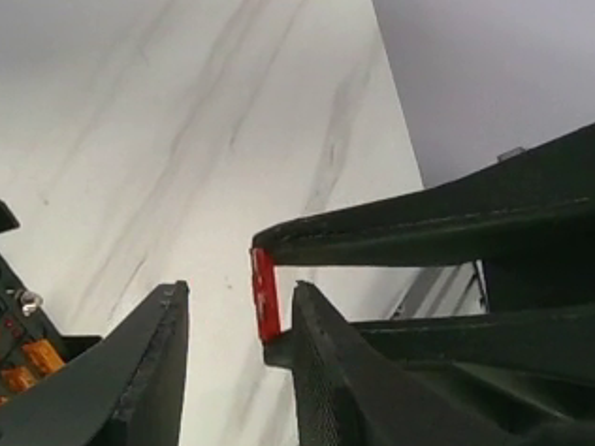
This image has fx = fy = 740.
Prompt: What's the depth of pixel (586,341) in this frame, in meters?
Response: That's 0.151 meters.

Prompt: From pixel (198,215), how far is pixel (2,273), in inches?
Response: It's about 5.8 inches.

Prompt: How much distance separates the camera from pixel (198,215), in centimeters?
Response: It's 39.7 centimeters away.

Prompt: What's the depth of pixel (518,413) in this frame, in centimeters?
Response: Roughly 17.7 centimeters.

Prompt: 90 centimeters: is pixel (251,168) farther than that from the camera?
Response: No.

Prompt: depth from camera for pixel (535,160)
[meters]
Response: That's 0.162 meters.

